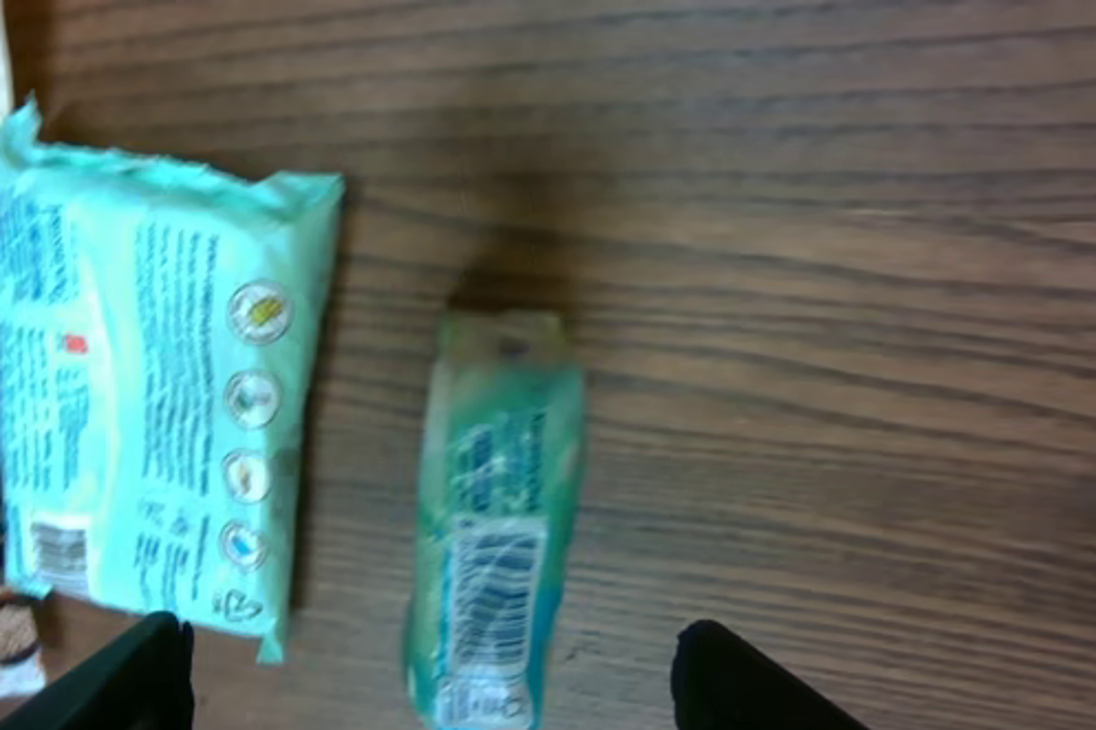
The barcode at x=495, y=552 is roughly 15mm across.
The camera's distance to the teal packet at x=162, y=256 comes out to 144mm.
